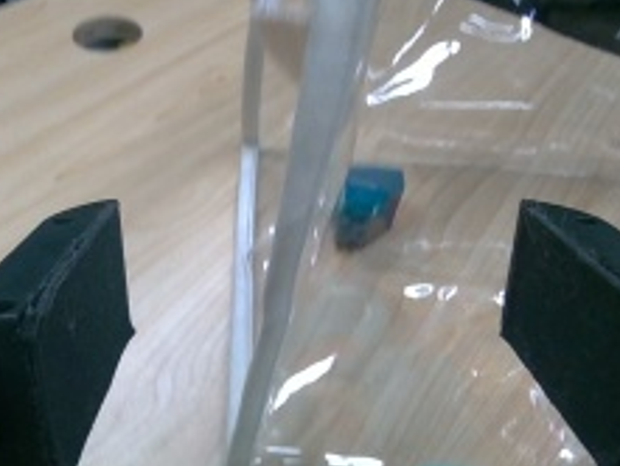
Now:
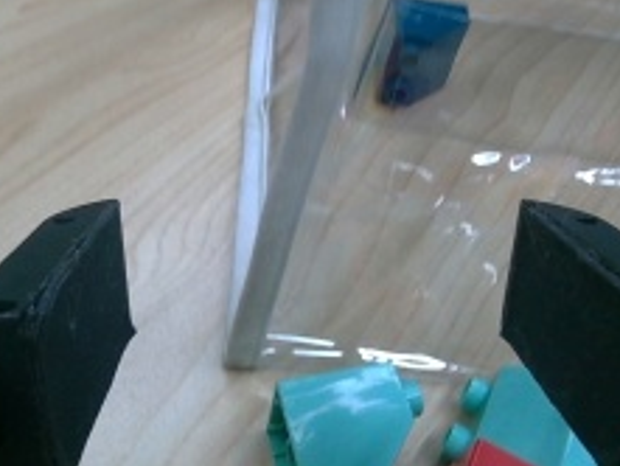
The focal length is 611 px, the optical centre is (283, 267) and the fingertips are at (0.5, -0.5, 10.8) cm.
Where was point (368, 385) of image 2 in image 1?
out of view
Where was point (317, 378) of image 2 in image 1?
out of view
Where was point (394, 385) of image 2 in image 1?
out of view
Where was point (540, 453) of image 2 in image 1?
out of view
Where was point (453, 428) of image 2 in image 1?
out of view
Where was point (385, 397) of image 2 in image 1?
out of view
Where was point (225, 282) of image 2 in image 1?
[224, 404]
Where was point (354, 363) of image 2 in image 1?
[320, 465]
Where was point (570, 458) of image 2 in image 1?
out of view
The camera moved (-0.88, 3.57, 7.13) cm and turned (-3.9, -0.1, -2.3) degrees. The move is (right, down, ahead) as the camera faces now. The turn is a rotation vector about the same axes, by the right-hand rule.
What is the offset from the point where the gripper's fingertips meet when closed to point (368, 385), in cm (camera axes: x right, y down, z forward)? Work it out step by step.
Match in image 1: out of view, so can't triangulate
Depth ≈ 14.0 cm
Right of the camera = (x - centre x) · depth / focal length = (368 - 283) · 14.0 / 611 = 1.9 cm
Down from the camera = (y - centre y) · depth / focal length = (385 - 267) · 14.0 / 611 = 2.7 cm
From the fingertips = (right, down, depth) - fingertips = (1.9, 2.7, 14.0) - (0.5, -0.5, 10.8) = (1.4, 3.2, 3.2) cm
Would the fingertips close on that exact spot? no
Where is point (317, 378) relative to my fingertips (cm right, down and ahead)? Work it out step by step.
Match in image 1: out of view, so can't triangulate
Depth ≈ 14.0 cm
Right of the camera = (x - centre x) · depth / focal length = (317 - 283) · 14.0 / 611 = 0.8 cm
Down from the camera = (y - centre y) · depth / focal length = (378 - 267) · 14.0 / 611 = 2.5 cm
From the fingertips = (right, down, depth) - fingertips = (0.8, 2.5, 14.0) - (0.5, -0.5, 10.8) = (0.3, 3.0, 3.2) cm
Would the fingertips close on that exact spot? no
